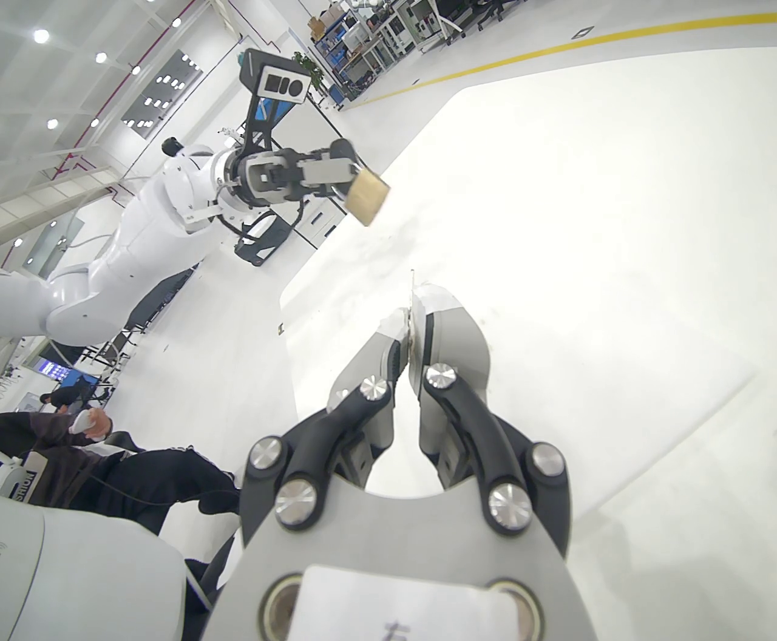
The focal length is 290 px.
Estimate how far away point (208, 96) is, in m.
5.028
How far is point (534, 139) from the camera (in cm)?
34.7
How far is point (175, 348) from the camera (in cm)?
424.7
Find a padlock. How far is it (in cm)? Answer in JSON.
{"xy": [365, 196], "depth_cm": 28.0}
